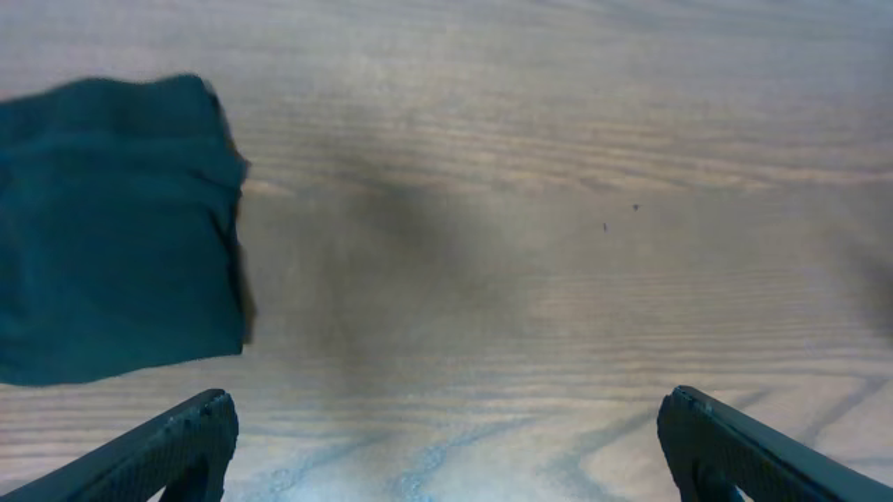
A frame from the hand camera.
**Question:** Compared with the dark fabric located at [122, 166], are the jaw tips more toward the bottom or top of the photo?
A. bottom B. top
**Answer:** A.

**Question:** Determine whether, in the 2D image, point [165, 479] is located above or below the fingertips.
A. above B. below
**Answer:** B.

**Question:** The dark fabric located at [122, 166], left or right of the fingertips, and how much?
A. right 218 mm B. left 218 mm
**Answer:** B.

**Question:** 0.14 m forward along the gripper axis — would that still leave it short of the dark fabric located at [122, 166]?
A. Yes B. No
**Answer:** A.

